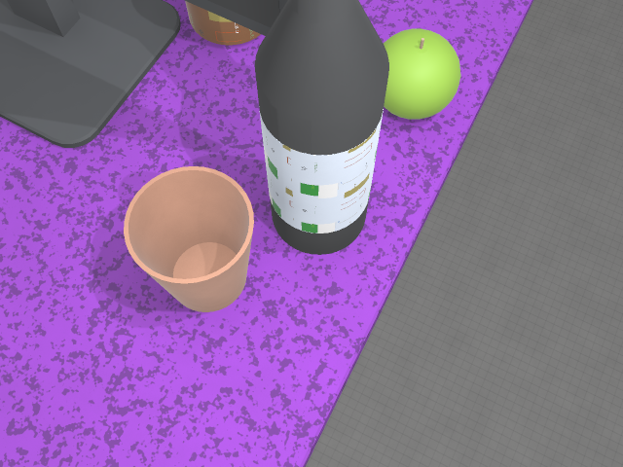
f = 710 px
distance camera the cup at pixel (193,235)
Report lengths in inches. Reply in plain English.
That's 21.3 inches.

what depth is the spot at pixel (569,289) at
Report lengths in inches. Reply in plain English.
About 59.9 inches from the camera.

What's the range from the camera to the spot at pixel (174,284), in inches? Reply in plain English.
17.6 inches or so.

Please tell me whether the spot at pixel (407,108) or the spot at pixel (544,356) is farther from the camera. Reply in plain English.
The spot at pixel (544,356) is the more distant one.

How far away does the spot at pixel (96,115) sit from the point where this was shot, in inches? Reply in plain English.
It's 23.4 inches away.

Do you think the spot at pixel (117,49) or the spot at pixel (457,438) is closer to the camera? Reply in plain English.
The spot at pixel (117,49) is closest.

